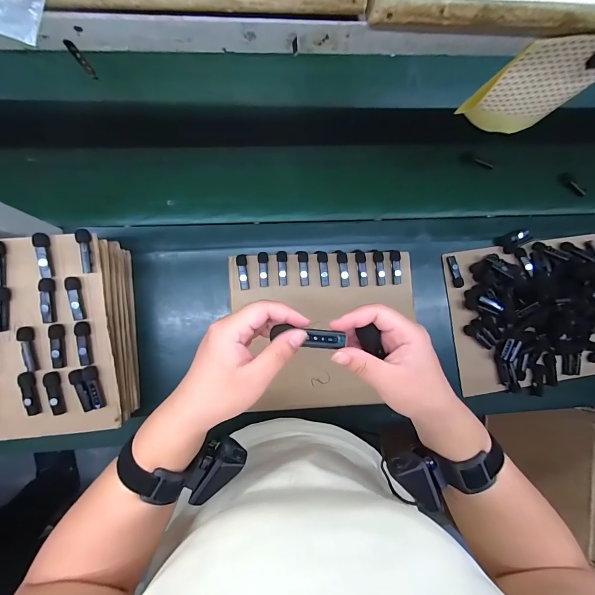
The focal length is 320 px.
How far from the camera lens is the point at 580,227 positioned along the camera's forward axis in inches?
27.90

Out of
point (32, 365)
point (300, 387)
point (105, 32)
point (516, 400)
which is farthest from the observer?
point (516, 400)

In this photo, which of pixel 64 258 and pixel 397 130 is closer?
pixel 64 258

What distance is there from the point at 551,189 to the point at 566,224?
0.288 ft

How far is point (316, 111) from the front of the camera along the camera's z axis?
726 millimetres

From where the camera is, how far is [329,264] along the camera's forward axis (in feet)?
1.988

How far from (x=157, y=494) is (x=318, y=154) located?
719 mm

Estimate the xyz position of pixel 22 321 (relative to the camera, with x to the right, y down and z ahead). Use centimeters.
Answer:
(-40.9, 3.6, 47.8)

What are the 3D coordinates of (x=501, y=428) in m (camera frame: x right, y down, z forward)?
(0.516, 0.332, 0.822)

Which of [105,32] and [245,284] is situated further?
[245,284]

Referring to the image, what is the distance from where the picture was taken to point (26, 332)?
0.471 meters

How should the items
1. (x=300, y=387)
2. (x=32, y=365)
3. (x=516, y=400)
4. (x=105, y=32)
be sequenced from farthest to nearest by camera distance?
(x=516, y=400) > (x=300, y=387) > (x=32, y=365) > (x=105, y=32)

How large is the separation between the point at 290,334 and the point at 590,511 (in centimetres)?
93.5

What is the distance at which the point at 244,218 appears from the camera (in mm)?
653

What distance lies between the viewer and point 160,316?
639 millimetres

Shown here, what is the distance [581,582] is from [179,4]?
53.3cm

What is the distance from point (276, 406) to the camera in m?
0.585

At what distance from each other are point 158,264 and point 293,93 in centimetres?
49.7

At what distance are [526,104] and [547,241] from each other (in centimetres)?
49.2

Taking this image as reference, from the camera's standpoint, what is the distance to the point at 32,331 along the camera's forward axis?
47.6 centimetres

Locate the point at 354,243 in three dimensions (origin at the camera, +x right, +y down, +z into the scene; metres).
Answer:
(0.116, -0.110, 0.663)

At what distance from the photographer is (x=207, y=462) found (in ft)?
0.971
